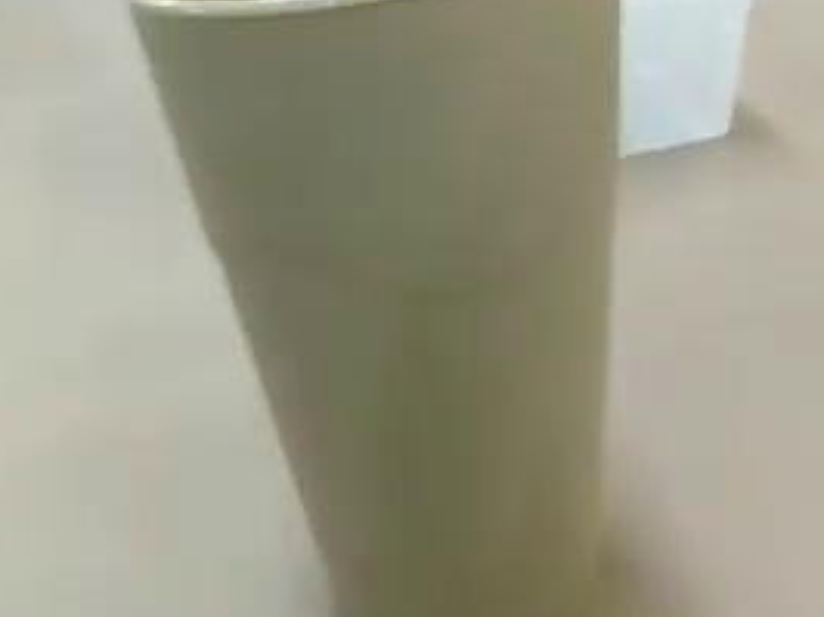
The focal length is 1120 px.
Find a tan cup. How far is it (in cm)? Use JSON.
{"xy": [407, 265], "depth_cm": 17.8}
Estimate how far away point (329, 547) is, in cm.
24.4
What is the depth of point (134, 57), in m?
0.645
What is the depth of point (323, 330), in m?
0.192
